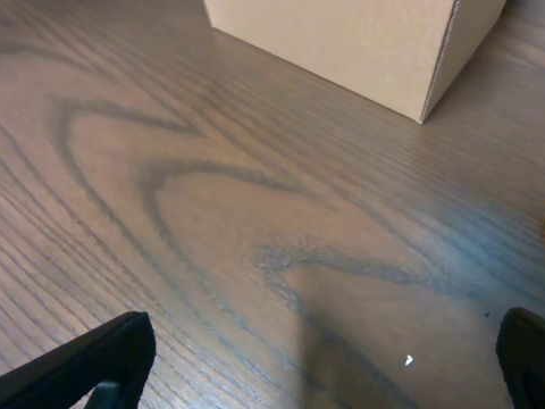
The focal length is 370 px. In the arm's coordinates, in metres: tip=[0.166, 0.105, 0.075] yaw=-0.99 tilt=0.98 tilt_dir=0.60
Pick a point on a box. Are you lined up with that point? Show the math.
Box: at (388, 47)
Where the gripper would land if lowered vertically: (327, 377)
Offset right in the picture ≈ 0.036 m
Offset up in the picture ≈ 0.166 m
Picture right, in the arm's axes = (cos(yaw), sin(yaw)) = (cos(-0.99), sin(-0.99)) = (0.549, -0.836)
Picture up, in the arm's axes = (-sin(yaw), cos(yaw)) = (0.836, 0.549)
Move = offset right · picture right + offset up · picture up = 0.036 · (0.549, -0.836) + 0.166 · (0.836, 0.549) = (0.159, 0.061) m
Goal = tip + move = (0.166, 0.105) + (0.159, 0.061) = (0.325, 0.166) m
Length of the move = √(0.159² + 0.061²) = 0.170 m
Lined up (within 0.02 m)? 0.170 ≥ 0.02, so no
